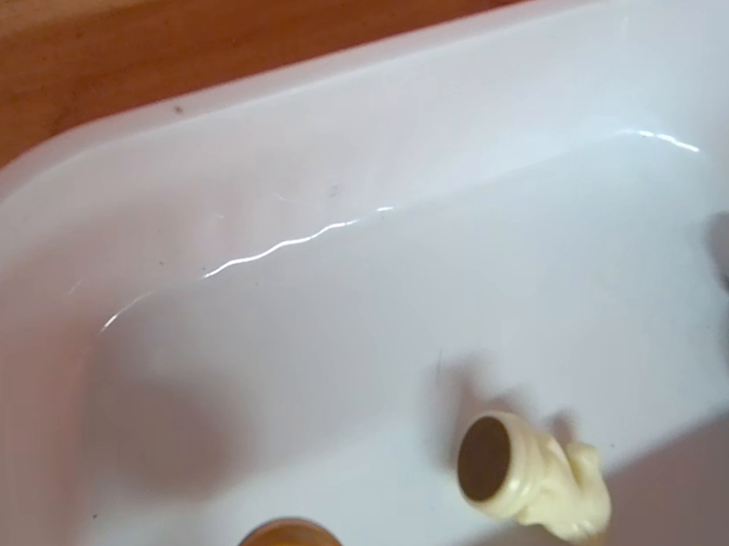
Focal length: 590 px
Quick one: depth of the cream knight? Give it in mm.
144
wondering how long the cream knight is
Give it in mm.
44
Estimate depth: the white shallow plastic storage box. Give it in mm.
130
